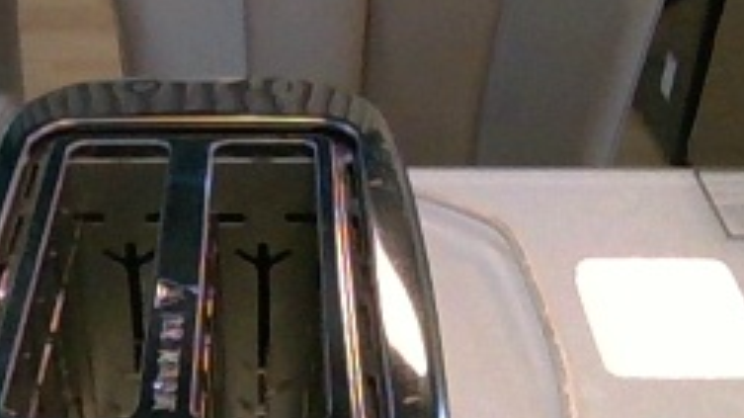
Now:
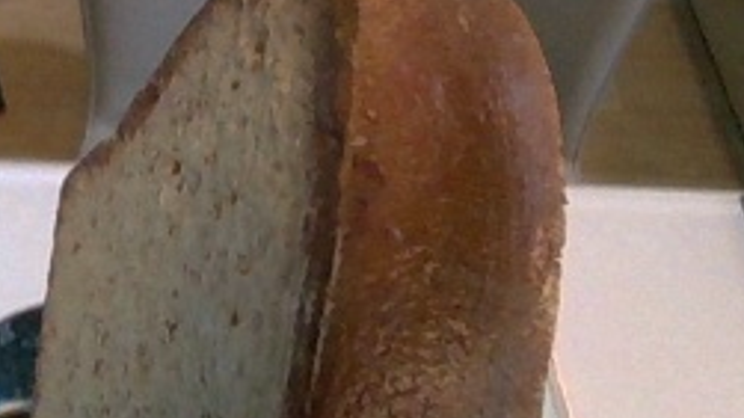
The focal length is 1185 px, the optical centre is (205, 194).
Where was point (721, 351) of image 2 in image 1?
[683, 271]
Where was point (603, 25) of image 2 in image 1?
[591, 123]
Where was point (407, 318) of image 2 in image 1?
moved
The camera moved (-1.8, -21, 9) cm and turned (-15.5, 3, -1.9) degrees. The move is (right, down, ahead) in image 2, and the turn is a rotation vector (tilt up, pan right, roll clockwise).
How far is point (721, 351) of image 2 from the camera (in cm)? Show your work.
Same point in image 1: (683, 271)
Lens distortion: small
Without the rotation = (683, 271) rotated by (15.5, -3, 1.9) degrees = (622, -37)
Parallax in y = -37 - 351 = -388 px
Pixels from centre = -37 - 194 = -231 px
Depth = (focal length * move down - pixels from centre * move ahead) / parallax = (1185 * (-21) - (-231) * 9) / (-388) = (-24885 - (-2079)) / (-388) = -22806 / (-388) = 58.8 cm
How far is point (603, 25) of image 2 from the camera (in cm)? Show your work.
Same point in image 1: (591, 123)
Lens distortion: small
Without the rotation = (591, 123) rotated by (15.5, -3, 1.9) degrees = (549, -196)
Parallax in y = -196 - 25 = -221 px
Pixels from centre = -196 - 194 = -390 px
Depth = (focal length * move down - pixels from centre * move ahead) / parallax = (1185 * (-21) - (-390) * 9) / (-221) = (-24885 - (-3510)) / (-221) = -21375 / (-221) = 96.7 cm
